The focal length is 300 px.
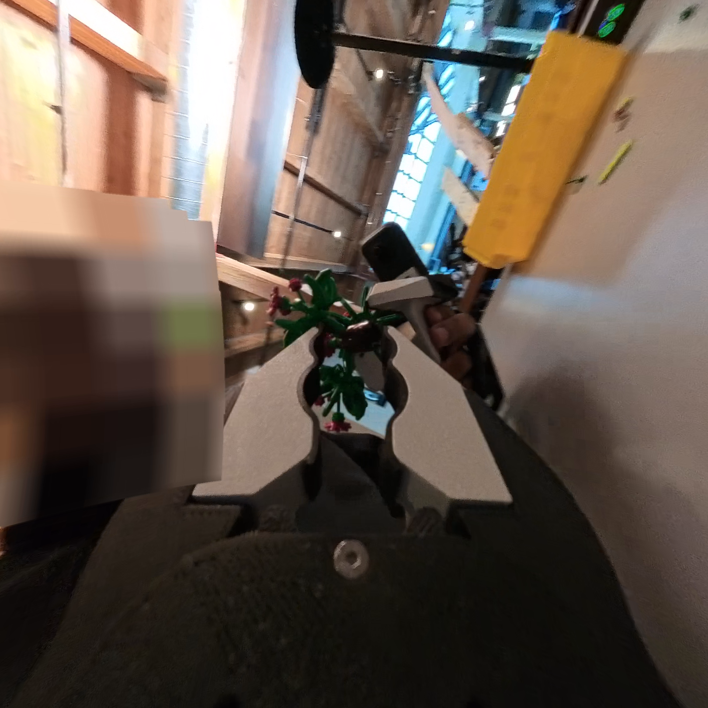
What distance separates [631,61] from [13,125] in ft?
9.109

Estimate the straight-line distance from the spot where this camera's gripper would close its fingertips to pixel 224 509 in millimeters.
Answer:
106

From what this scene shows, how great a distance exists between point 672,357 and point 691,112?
0.534 feet

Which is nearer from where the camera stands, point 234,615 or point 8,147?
point 234,615

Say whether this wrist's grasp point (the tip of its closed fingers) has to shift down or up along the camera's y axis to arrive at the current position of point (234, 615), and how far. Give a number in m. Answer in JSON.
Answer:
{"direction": "down", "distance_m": 0.053}

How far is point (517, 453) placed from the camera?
2.87 inches

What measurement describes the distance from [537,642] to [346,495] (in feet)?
0.889

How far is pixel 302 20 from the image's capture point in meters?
1.398

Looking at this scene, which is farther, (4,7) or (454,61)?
(4,7)

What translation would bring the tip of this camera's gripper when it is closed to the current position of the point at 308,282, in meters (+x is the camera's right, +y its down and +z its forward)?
(-0.024, -0.023, 0.003)

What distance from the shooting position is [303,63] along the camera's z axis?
4.946 feet

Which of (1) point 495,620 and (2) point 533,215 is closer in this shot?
(1) point 495,620

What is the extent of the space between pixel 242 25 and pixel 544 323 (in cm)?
318.7

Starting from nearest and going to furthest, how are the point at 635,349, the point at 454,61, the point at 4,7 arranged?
the point at 635,349, the point at 454,61, the point at 4,7

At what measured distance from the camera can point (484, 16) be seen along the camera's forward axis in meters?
4.818

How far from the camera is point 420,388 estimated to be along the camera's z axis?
9.3 cm

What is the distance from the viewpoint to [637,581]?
8.6 centimetres

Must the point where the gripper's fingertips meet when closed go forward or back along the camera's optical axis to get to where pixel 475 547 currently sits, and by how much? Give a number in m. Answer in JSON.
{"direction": "back", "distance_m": 0.101}

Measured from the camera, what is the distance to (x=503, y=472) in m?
0.068

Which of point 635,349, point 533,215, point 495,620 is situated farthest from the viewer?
point 533,215

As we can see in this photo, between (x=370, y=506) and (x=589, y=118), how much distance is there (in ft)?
1.863

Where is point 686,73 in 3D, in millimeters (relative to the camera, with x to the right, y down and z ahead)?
(215, -181, 192)

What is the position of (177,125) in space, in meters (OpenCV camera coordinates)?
(-1.109, -1.433, 1.867)

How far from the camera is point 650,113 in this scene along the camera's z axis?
0.224 m

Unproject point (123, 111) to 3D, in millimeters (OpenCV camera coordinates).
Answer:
(-1711, -1804, 2207)

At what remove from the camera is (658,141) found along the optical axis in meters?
0.189

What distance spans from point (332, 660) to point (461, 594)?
2.1 cm
